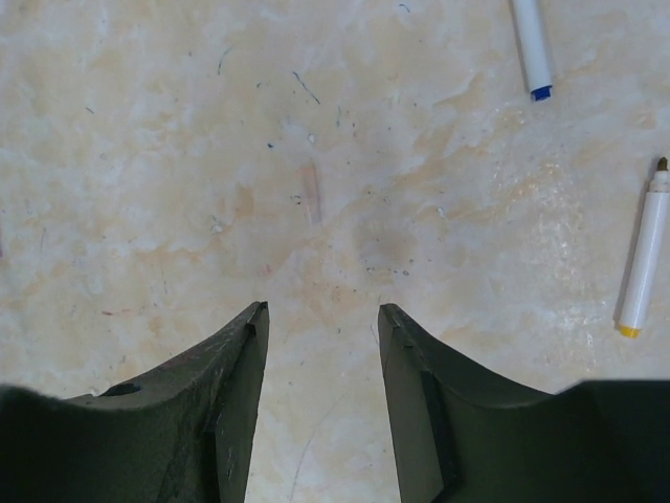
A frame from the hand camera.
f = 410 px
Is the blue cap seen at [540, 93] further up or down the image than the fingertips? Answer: up
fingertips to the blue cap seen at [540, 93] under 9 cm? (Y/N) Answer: N
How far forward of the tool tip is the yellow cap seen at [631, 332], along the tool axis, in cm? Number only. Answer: 2.0
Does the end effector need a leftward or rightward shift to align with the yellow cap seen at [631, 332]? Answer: right
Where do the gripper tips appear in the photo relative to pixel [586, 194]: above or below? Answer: below
